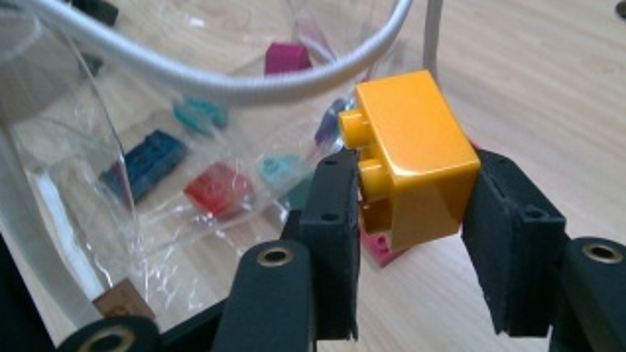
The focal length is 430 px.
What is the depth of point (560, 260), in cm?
7.3
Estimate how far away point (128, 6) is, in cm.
47.9
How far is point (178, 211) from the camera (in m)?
0.298
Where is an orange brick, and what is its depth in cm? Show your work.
Pixel: (412, 156)
Opposite edges: (358, 171), (472, 145)
Apparent size = sqrt((472 - 358)^2 + (171 - 145)^2) = 117 px
Physical size: about 2.5 cm
Depth = focal length * physical size / apparent size = 430 * 2.5 / 117 = 9.2 cm
